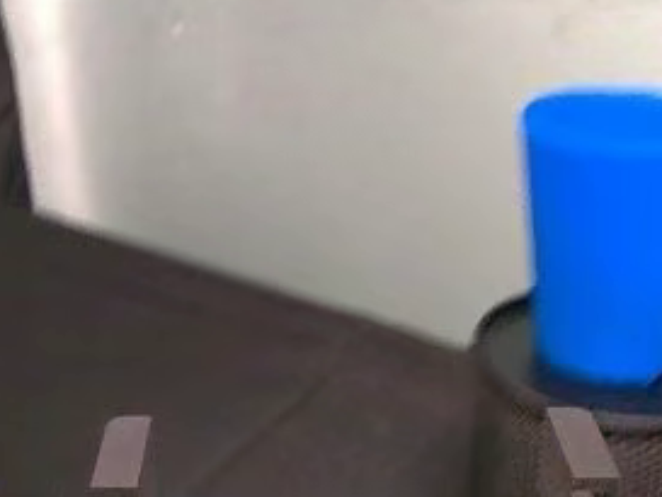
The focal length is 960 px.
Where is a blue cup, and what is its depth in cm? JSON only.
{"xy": [621, 161], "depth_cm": 26.8}
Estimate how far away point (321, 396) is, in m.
0.46
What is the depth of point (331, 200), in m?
0.91
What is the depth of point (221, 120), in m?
0.96
